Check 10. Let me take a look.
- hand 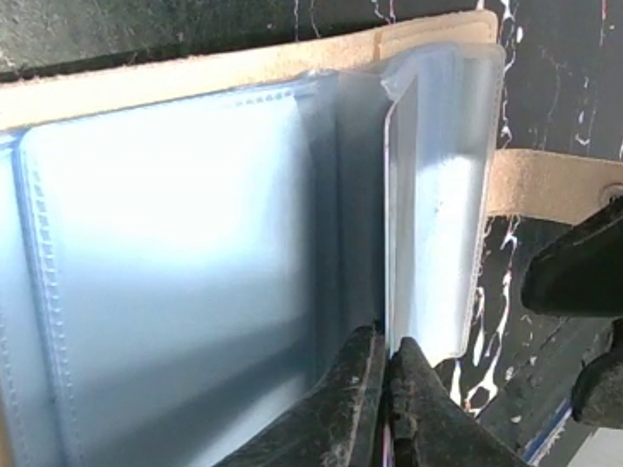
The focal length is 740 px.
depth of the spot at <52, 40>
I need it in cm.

10.8 centimeters

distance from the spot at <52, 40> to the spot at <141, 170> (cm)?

2.2 centimeters

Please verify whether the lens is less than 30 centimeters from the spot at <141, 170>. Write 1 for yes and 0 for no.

1

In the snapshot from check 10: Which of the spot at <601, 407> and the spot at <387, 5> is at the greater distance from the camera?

The spot at <387, 5>

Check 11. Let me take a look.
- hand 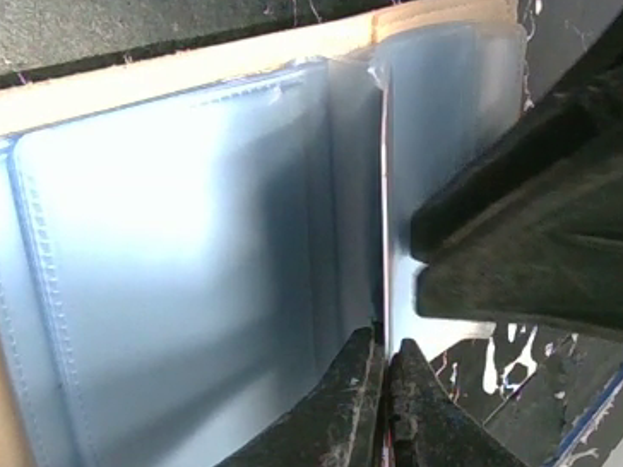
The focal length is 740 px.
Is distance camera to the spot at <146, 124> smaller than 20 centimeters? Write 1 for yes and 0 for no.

1

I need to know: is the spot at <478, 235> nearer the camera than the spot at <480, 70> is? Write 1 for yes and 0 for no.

1

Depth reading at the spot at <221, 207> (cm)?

13.9 centimeters

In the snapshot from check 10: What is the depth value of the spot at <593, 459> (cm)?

47.5 centimeters

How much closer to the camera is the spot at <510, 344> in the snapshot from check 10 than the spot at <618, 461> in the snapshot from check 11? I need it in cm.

13.4 centimeters

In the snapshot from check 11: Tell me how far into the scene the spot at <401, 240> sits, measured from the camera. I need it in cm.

18.2 centimeters

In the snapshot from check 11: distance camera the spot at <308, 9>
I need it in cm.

15.0 centimeters

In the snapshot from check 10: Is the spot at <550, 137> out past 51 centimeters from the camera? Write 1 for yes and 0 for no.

0

